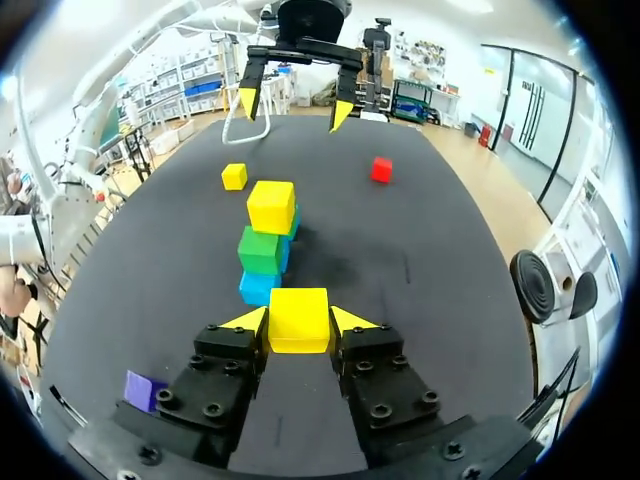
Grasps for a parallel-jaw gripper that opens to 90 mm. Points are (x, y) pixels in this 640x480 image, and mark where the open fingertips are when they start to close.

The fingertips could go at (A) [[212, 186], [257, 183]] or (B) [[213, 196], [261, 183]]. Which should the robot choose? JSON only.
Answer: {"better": "A", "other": "slips"}

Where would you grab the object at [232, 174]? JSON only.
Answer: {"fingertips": [[221, 181], [251, 181]]}

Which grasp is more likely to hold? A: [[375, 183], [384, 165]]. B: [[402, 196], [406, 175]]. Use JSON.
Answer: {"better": "A", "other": "misses"}

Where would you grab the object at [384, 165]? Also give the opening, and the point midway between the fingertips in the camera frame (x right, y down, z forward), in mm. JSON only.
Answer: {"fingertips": [[366, 170], [395, 177]], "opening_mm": 51, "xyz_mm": [125, -98, 329]}

